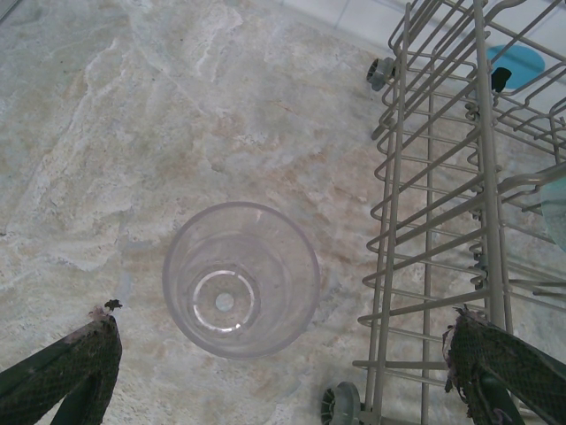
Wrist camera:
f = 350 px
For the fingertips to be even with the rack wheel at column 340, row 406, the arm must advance 7 cm.
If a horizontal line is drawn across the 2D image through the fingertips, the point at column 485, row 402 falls below it.
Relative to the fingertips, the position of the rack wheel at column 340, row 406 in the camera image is lower.
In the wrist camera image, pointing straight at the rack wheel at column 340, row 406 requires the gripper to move down.
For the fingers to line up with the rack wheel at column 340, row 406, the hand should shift 4 cm right.
